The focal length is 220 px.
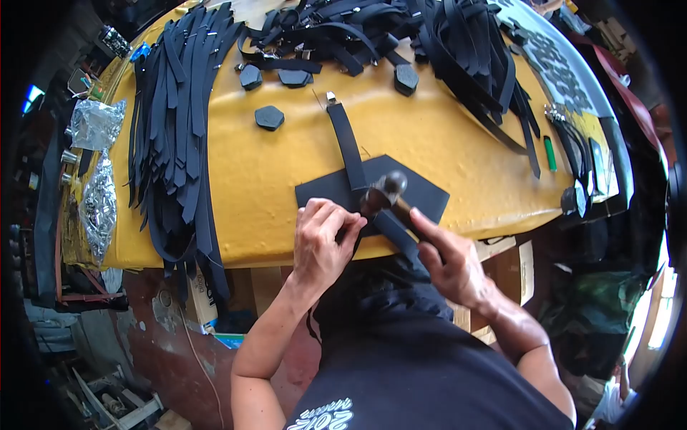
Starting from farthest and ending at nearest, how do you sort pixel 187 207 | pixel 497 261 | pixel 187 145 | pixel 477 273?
pixel 497 261 → pixel 187 145 → pixel 187 207 → pixel 477 273

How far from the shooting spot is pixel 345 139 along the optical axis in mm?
310

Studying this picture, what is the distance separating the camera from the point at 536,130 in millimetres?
307

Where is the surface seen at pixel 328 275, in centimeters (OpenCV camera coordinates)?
(-2.3, 7.1, 26.9)

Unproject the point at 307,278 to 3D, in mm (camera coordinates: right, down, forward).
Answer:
(-51, 76, 270)

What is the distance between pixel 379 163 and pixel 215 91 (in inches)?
14.08

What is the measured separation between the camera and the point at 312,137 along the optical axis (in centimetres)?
32.2

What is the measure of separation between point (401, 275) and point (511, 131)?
38.9 cm

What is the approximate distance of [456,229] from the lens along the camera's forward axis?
31.1 cm

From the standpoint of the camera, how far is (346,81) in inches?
12.97

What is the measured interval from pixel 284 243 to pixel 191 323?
1325mm

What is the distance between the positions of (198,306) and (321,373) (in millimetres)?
877

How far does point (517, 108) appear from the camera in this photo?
0.30 meters

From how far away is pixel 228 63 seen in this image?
33.3 centimetres

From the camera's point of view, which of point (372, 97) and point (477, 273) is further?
point (372, 97)

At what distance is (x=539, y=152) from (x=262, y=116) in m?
0.53

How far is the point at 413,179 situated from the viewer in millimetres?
315

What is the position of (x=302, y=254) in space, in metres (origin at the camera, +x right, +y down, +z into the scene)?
(-0.055, 0.045, 0.267)

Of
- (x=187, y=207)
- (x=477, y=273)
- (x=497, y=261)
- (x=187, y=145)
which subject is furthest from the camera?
(x=497, y=261)

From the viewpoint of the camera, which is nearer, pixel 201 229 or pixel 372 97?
pixel 201 229

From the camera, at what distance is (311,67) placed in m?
0.32

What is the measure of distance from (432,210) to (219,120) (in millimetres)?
397

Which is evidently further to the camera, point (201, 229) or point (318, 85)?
point (318, 85)
